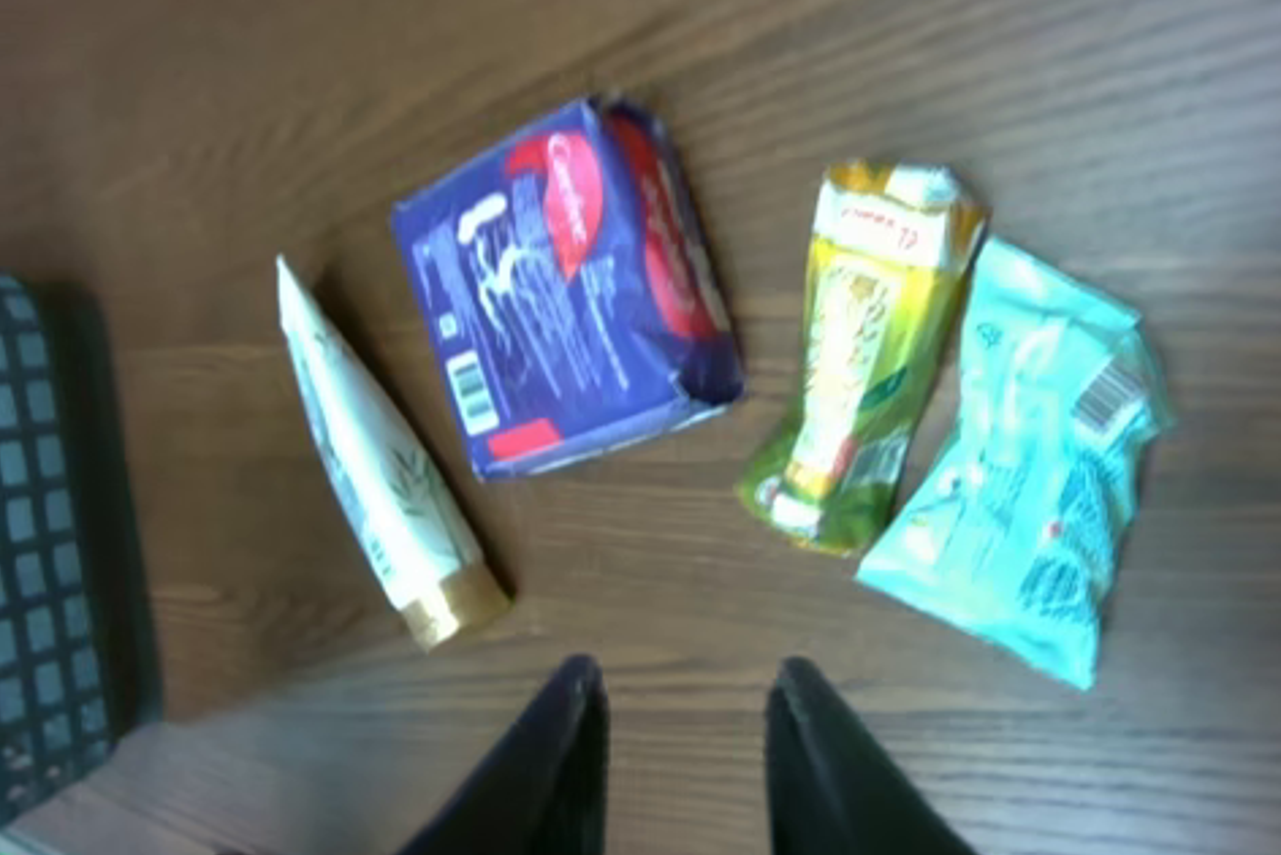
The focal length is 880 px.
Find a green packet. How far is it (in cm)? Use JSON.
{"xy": [994, 557], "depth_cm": 30.4}
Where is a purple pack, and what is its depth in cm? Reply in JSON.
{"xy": [555, 251], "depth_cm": 33.8}
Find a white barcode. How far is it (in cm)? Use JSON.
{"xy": [468, 386], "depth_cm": 37.5}
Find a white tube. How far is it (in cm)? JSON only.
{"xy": [397, 503], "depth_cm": 43.0}
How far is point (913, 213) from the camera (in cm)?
28.9
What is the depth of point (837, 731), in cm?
7.4
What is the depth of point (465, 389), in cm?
37.6
